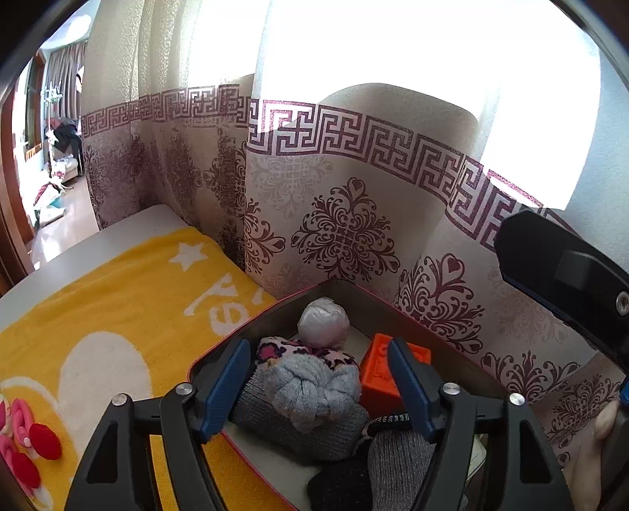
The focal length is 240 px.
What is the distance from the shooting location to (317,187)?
0.238m

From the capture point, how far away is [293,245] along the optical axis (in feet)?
0.877

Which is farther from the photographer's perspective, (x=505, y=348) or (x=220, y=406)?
(x=505, y=348)

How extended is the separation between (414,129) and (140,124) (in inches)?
19.03

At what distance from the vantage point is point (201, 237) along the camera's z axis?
349 mm

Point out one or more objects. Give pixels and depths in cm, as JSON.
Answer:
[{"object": "orange plastic block", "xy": [377, 370], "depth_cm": 17.1}, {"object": "counter", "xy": [117, 232], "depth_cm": 34.6}, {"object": "pink-and-black patterned cloth", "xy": [274, 349], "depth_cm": 18.6}]

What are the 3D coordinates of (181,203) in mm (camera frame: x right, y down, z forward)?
(-246, -132, 369)

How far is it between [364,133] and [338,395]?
22.4 centimetres

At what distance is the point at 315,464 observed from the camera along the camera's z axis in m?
0.152

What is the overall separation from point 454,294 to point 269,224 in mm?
181

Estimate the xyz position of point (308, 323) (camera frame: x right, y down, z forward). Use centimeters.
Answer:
(-0.8, 3.7, 18.8)

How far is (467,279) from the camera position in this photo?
157mm

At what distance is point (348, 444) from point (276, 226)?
0.662ft

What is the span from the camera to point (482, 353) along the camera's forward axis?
0.189 m

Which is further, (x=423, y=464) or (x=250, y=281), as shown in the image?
(x=250, y=281)

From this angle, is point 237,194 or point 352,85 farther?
point 237,194

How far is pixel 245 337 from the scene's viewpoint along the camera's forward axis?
0.611ft

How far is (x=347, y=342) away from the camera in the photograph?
9.81 inches
